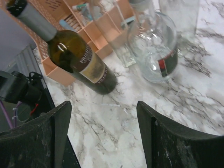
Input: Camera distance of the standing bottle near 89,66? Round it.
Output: About 31 cm.
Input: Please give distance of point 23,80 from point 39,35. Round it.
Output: About 25 cm.
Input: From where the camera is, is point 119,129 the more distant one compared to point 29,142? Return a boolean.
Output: True
